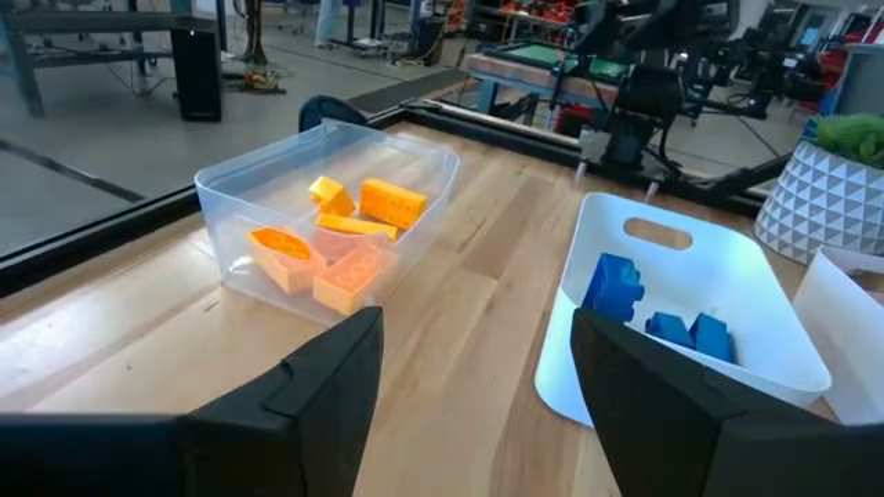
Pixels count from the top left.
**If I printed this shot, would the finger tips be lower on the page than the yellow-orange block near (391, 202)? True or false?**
True

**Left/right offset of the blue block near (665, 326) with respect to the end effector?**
14.0 centimeters right

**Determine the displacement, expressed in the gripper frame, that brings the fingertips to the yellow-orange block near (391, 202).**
6.2 centimeters left, then 4.5 centimeters down, then 32.1 centimeters forward

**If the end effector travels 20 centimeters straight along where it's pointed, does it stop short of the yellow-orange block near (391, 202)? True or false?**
True

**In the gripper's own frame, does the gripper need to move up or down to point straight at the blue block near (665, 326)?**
Down

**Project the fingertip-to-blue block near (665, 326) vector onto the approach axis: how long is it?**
17.4 centimeters

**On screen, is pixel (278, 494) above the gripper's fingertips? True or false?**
False

